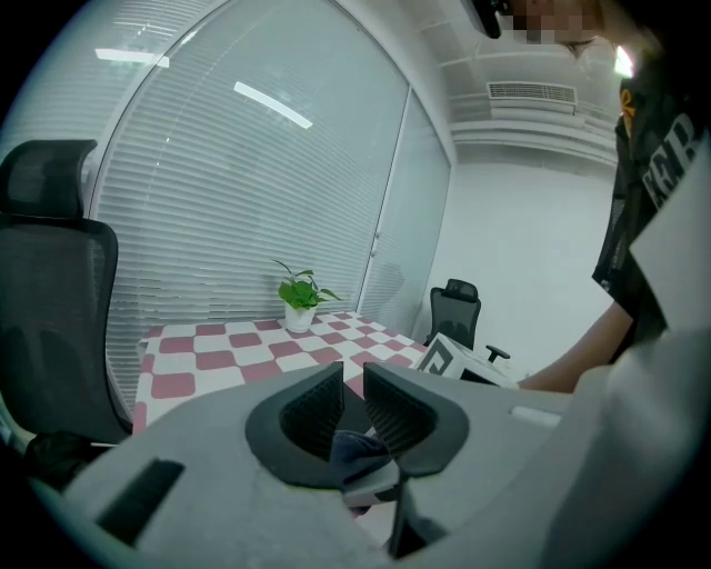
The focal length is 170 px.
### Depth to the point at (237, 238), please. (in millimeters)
441

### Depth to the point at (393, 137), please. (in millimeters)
798

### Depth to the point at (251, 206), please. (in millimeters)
445

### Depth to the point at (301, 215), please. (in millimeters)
577

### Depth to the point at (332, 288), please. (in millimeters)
784

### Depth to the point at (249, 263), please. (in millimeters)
490

